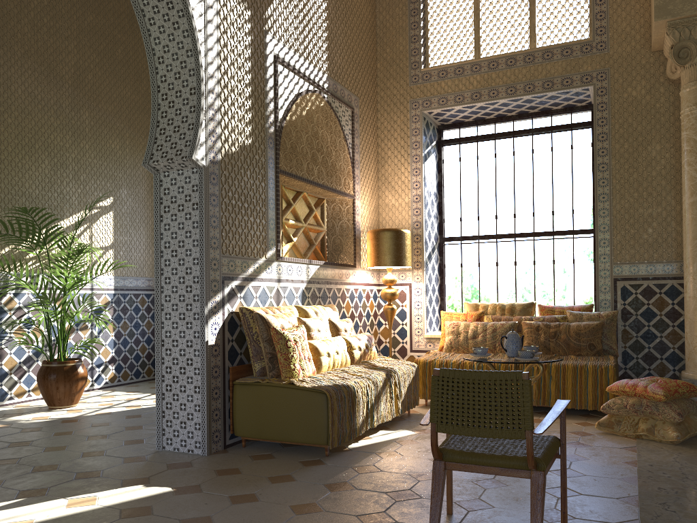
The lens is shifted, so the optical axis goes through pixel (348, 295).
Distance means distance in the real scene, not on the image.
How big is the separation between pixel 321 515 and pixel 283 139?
5.09 meters

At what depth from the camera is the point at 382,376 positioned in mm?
7556

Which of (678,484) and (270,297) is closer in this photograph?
(678,484)

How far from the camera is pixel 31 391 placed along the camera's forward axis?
33.6ft

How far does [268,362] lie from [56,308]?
4.44 meters

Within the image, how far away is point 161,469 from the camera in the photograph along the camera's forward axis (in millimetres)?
5963

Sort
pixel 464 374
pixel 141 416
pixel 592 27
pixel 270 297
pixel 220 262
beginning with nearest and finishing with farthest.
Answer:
pixel 464 374, pixel 220 262, pixel 270 297, pixel 141 416, pixel 592 27

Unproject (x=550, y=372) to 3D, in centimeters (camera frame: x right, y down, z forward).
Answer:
(284, 109, 846)

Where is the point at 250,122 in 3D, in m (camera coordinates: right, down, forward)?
(-1.19, -2.09, 7.32)

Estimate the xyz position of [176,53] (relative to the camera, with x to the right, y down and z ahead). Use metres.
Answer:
(-1.87, -2.62, 6.54)

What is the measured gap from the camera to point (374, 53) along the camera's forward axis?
10.9 m

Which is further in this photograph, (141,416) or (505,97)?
(505,97)

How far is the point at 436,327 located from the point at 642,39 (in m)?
5.70

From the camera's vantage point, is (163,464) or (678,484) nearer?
(678,484)

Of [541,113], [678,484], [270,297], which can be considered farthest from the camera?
[541,113]

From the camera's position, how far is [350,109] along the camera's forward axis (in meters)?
9.96

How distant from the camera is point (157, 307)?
672 cm

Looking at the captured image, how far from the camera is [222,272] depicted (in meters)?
6.78

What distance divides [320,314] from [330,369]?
3.65 feet

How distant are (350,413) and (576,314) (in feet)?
14.5

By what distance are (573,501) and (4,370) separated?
8.90 metres

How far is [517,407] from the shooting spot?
3.68 m

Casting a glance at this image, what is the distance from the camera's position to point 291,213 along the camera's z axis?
346 inches
